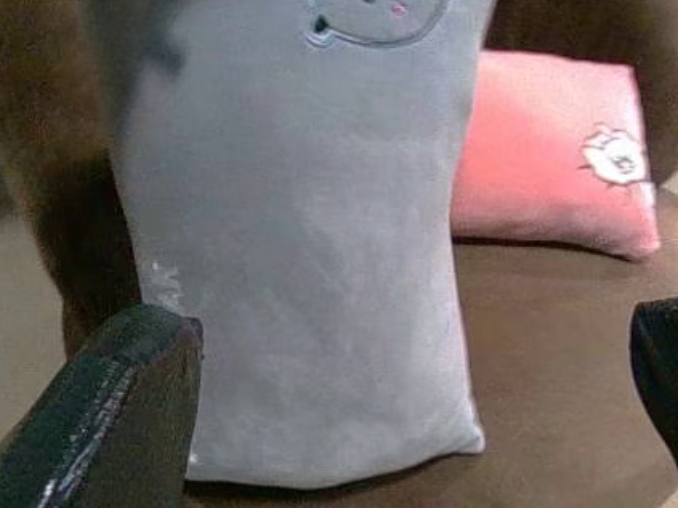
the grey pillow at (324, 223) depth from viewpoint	39 centimeters
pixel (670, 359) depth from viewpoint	9 centimeters
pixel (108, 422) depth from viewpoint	7 centimeters
